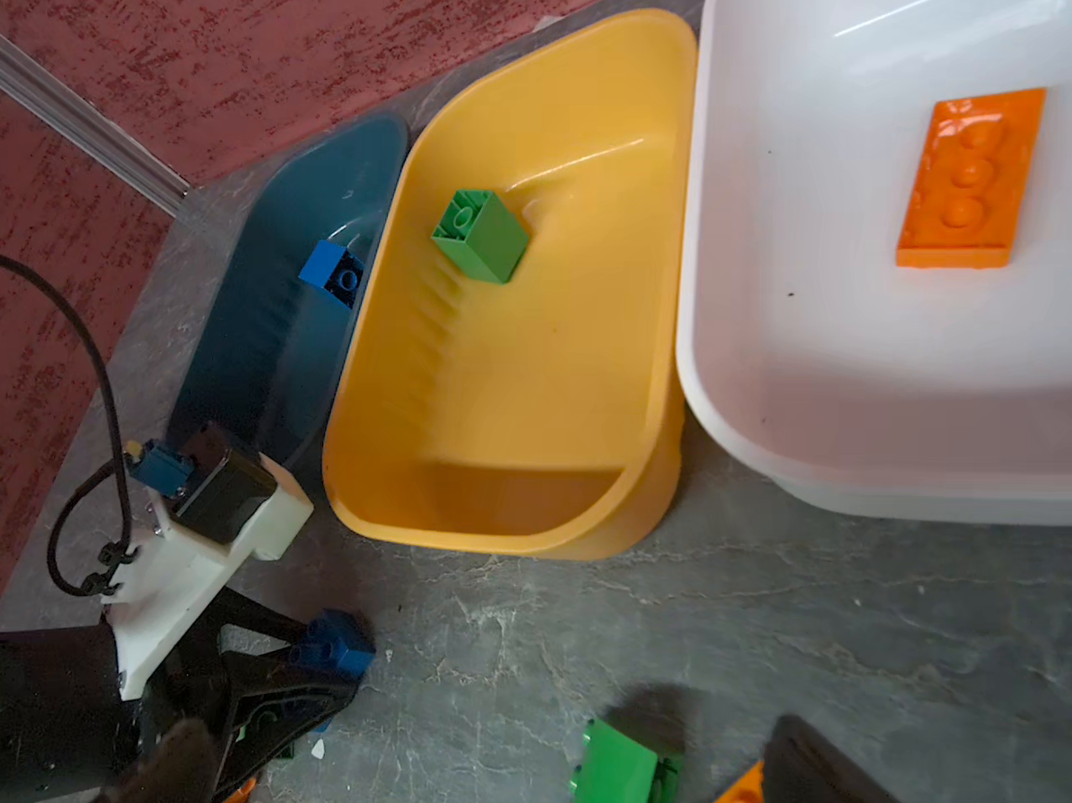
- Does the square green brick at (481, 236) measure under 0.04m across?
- no
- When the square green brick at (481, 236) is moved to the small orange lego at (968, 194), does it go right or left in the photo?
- right
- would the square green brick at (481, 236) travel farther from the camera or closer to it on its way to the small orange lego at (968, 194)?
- closer
